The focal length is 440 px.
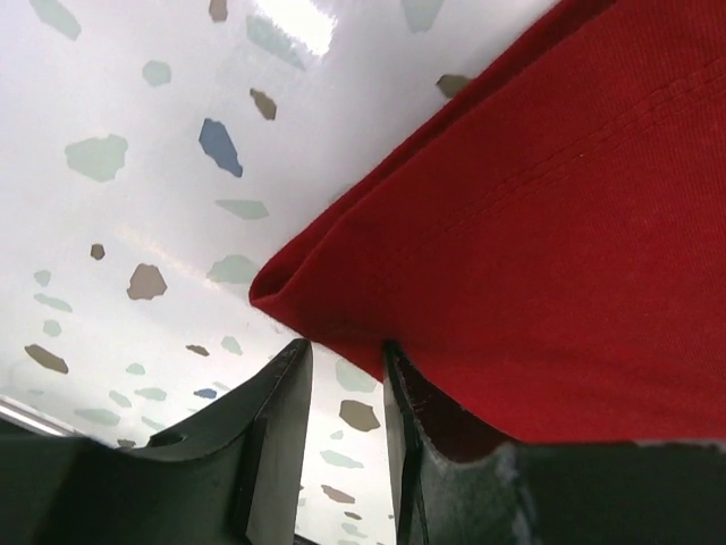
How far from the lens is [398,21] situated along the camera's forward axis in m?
0.090

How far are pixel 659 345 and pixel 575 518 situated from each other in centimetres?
12.4

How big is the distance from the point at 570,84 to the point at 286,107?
0.062m

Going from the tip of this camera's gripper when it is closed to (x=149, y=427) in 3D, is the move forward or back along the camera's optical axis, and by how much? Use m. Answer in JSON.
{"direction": "forward", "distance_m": 0.063}

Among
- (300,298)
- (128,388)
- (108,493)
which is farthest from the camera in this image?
(128,388)

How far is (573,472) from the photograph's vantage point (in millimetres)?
32

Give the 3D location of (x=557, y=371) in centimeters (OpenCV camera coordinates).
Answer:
(6.2, 3.2, 14.5)

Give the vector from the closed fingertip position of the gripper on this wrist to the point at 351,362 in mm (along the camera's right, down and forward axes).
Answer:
(1, 6, 5)

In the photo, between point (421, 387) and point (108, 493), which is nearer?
point (108, 493)

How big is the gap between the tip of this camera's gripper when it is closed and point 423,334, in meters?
0.027

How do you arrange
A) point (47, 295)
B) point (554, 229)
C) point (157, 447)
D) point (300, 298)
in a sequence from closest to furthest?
point (157, 447) → point (554, 229) → point (300, 298) → point (47, 295)

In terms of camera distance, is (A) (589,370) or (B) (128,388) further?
(B) (128,388)

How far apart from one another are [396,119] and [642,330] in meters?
0.094

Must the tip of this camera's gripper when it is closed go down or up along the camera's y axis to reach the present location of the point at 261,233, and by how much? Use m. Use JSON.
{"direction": "up", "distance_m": 0.037}

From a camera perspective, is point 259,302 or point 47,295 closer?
point 259,302

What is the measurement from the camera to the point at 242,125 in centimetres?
10.9

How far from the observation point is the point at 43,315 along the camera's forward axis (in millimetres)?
169

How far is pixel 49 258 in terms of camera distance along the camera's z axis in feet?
0.489

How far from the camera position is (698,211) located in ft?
0.336

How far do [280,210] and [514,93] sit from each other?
0.217 ft

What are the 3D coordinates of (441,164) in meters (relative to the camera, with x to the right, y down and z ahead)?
(0.017, -0.027, 0.105)

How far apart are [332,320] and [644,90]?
10.0cm

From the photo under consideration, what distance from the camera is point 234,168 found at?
11.7 cm

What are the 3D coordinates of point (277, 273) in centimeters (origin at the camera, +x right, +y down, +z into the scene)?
(-2.8, -0.1, 13.3)

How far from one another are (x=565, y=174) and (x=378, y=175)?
0.144ft

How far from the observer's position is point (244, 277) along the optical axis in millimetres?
141

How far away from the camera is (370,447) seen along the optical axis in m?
0.192
